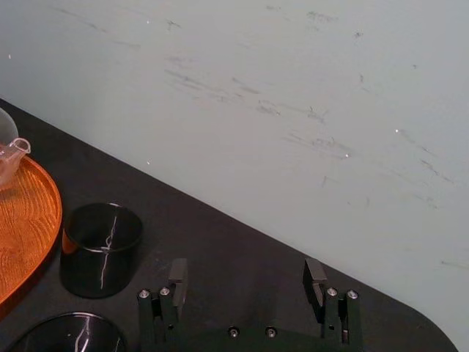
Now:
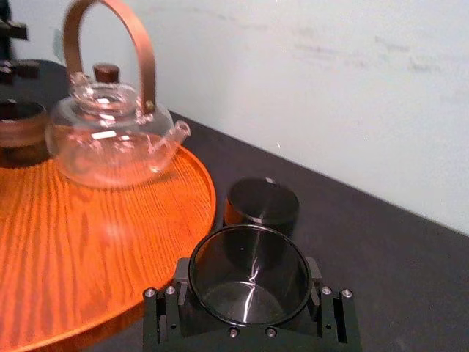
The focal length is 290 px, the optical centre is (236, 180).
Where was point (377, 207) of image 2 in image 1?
[231, 228]
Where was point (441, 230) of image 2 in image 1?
[281, 247]
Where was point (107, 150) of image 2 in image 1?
out of view
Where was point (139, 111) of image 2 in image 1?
out of view
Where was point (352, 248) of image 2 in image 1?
[200, 268]
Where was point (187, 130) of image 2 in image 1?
[28, 147]
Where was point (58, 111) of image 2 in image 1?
out of view
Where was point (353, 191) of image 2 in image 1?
[214, 211]
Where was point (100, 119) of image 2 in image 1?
out of view
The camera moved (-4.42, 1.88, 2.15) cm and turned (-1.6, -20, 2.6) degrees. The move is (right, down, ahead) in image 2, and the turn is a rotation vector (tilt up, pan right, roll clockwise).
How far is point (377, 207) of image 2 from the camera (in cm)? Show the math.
In image 1: (231, 228)
Lens distortion: small
With the camera's turn undone = (231, 228) rotated by (1.6, 20, -2.6) degrees = (338, 220)
Disparity in x = 338 - 377 = -39 px
Pixels from centre = 338 - 236 = 102 px
Depth = (focal length * move right - pixels from centre * move ahead) / disparity = (290 * (-4.42) - 102 * 2.15) / (-39) = (-1281.8 - 219.3) / (-39) = -1501.1 / (-39) = 38.5 cm
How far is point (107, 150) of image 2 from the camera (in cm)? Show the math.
In image 1: out of view, so can't triangulate
Depth: about 30.2 cm
